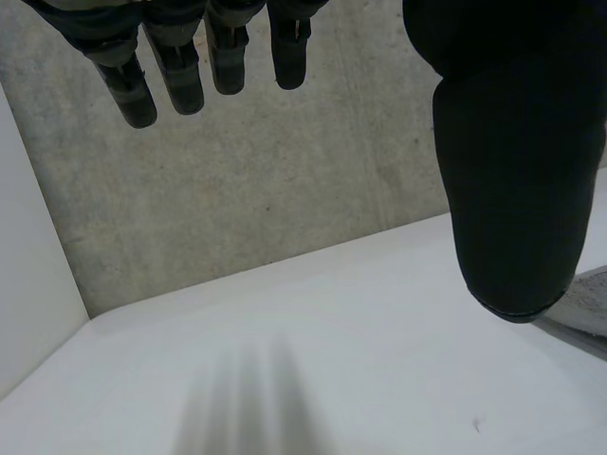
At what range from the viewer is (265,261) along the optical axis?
27.58 inches

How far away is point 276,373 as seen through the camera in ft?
1.049

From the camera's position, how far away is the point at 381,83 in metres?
0.687

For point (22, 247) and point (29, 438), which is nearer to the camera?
point (29, 438)

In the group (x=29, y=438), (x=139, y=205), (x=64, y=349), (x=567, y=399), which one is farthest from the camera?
(x=139, y=205)

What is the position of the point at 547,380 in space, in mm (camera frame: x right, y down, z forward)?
(151, 93, 229)

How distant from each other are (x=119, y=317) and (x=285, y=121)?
43.8 cm

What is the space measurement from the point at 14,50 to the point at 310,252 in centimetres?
58.6

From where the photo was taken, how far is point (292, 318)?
43.1 centimetres

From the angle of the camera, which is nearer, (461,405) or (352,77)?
(461,405)

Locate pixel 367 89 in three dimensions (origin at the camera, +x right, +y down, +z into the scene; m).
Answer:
(0.116, -0.260, 0.685)

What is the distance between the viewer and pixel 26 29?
58.7cm

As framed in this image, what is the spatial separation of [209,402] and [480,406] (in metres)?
0.204

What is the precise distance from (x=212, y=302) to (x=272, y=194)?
23.0 cm

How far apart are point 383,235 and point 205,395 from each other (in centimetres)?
46.3

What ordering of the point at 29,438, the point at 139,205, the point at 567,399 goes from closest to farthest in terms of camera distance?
1. the point at 567,399
2. the point at 29,438
3. the point at 139,205

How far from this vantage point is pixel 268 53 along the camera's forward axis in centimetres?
64.8

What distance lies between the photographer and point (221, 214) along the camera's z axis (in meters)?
0.677

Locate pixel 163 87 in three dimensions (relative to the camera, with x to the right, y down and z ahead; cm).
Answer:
(-23.9, -24.3, 62.9)

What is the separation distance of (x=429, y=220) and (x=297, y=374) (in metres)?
0.502

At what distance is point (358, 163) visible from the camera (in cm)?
70.2

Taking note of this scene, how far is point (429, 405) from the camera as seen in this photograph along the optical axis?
234 mm

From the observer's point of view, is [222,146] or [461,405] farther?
[222,146]
